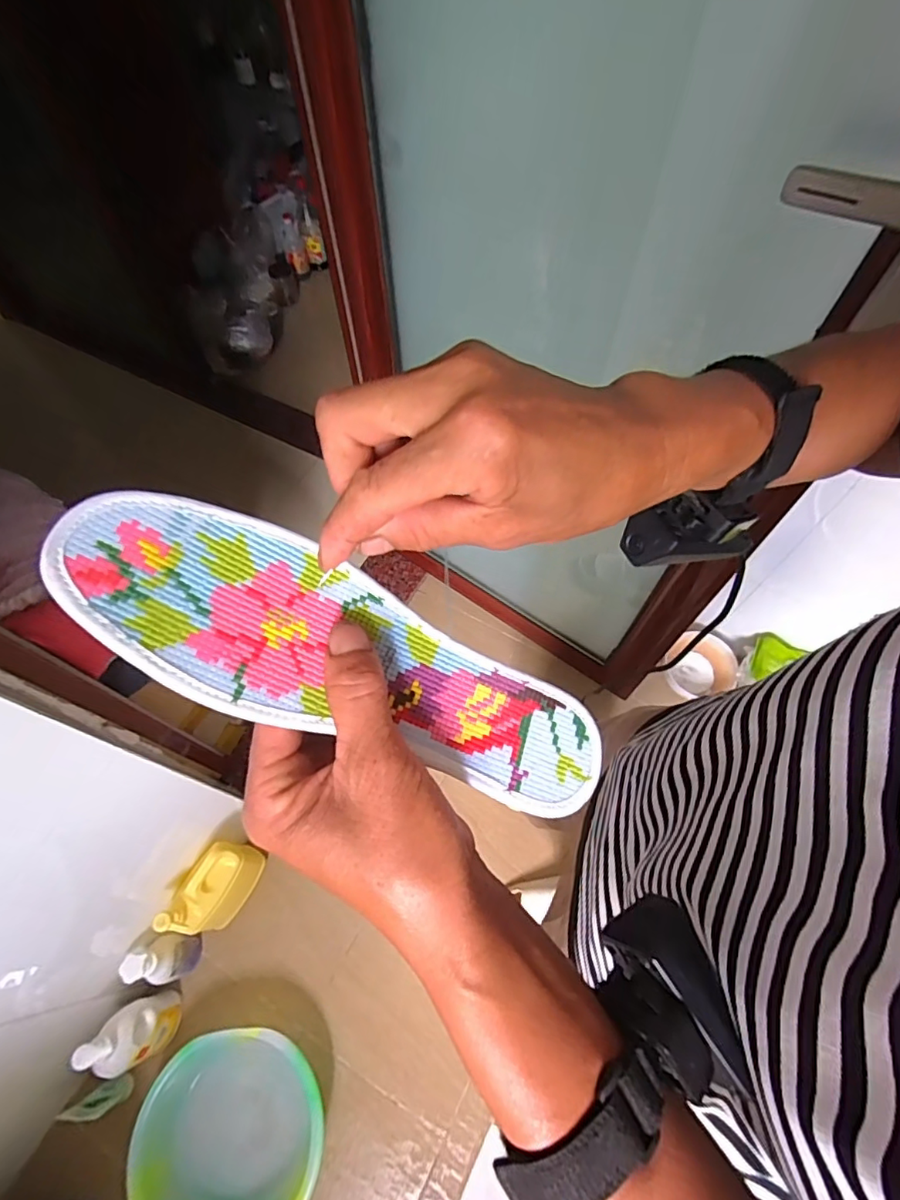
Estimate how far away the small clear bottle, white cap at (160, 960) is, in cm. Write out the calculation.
Opposite edges: (123, 958), (198, 962)
Real span ≈ 13.2 cm
Span in the image = √((198 - 123)² + (962 - 958)²) = 75 px
Focal length ≈ 540 px
Depth = focal length × real span / span in the image = 540 × 13.2 / 75 = 95.0 cm
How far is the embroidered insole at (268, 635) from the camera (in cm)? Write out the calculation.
Opposite edges: (45, 536), (599, 773)
Real span ≈ 23.9 cm
Span in the image = √((599 - 45)² + (773 - 536)²) = 603 px
Depth = focal length × real span / span in the image = 540 × 23.9 / 603 = 21.4 cm
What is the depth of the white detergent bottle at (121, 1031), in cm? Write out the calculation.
Opposite edges: (70, 1066), (181, 999)
Real span ≈ 21.5 cm
Span in the image = √((181 - 70)² + (1066 - 999)²) = 130 px
Depth = focal length × real span / span in the image = 540 × 21.5 / 130 = 89.3 cm
